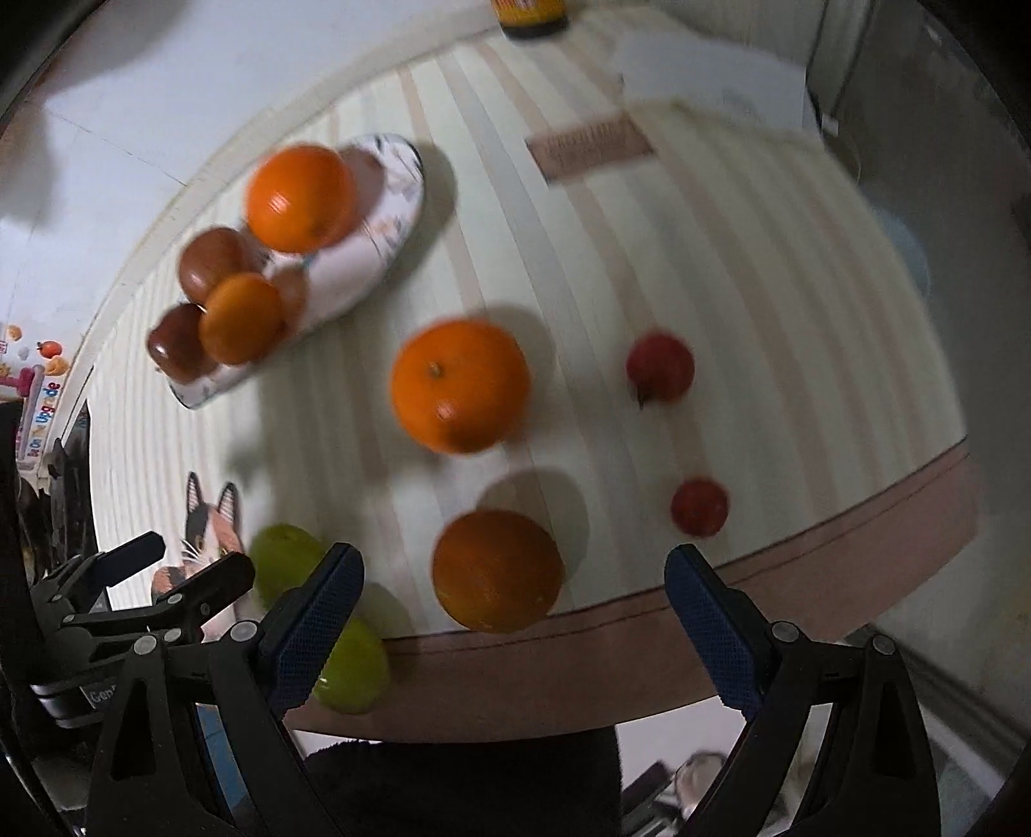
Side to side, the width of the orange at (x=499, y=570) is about 5.4 centimeters.
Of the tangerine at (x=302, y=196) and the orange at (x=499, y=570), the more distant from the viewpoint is the tangerine.
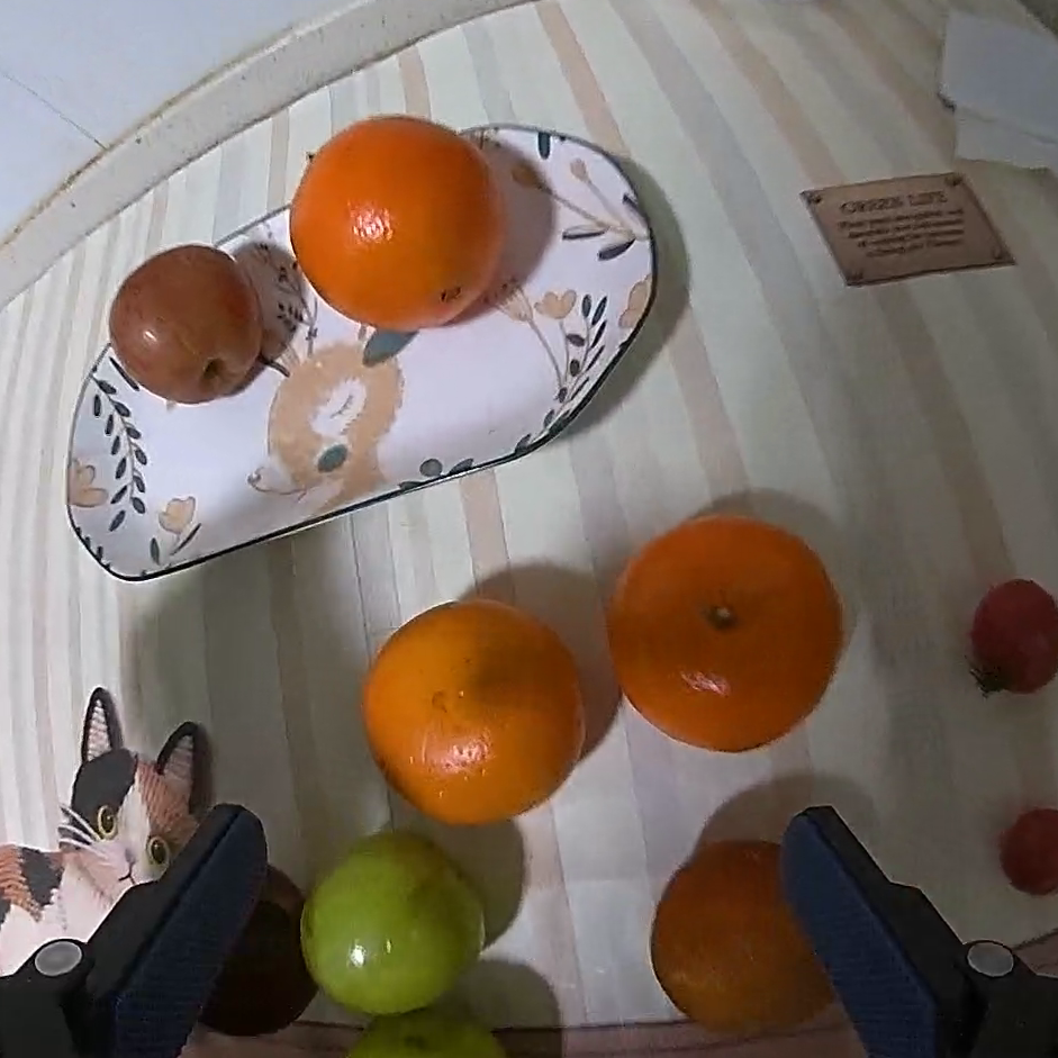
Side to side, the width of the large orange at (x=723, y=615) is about 6.0 centimeters.
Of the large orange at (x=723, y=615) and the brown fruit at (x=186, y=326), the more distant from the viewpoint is the brown fruit.
